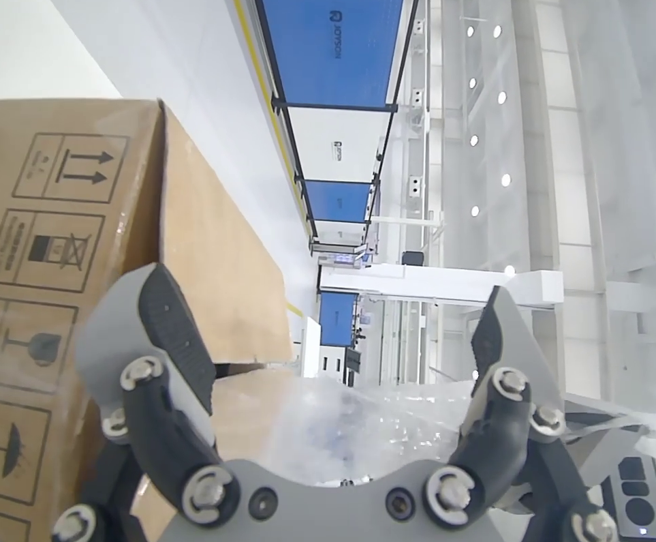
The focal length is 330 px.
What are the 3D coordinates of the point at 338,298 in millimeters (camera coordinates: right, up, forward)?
(231, -563, 6578)

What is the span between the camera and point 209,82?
1.776 metres

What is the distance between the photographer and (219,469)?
60mm

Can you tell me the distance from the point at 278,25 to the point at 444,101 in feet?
19.196

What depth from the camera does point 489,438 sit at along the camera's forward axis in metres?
0.068

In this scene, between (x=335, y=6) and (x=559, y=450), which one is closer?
(x=559, y=450)

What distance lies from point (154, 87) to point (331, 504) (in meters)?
1.652

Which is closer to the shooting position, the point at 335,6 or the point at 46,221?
the point at 46,221

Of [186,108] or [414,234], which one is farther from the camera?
[414,234]

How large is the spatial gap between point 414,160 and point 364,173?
137.42 inches

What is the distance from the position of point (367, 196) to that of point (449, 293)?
249.4 cm

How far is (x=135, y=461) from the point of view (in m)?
0.078

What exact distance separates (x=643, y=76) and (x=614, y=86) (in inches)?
18.51

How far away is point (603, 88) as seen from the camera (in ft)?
15.371

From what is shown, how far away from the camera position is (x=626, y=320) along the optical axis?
4504mm

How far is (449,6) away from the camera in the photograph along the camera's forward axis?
22.565 feet

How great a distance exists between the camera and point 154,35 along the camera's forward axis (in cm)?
127.1

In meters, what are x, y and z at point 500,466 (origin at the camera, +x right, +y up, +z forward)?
(0.035, -0.040, 0.063)

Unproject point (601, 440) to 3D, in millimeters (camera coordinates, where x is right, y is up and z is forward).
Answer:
(140, -87, 156)

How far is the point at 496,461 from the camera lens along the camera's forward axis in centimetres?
6.4

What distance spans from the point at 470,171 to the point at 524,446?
7.698m

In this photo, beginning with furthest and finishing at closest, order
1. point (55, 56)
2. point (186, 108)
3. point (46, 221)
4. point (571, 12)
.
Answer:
point (571, 12) > point (186, 108) > point (55, 56) > point (46, 221)

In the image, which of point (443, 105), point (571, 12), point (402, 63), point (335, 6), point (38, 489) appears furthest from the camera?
point (443, 105)
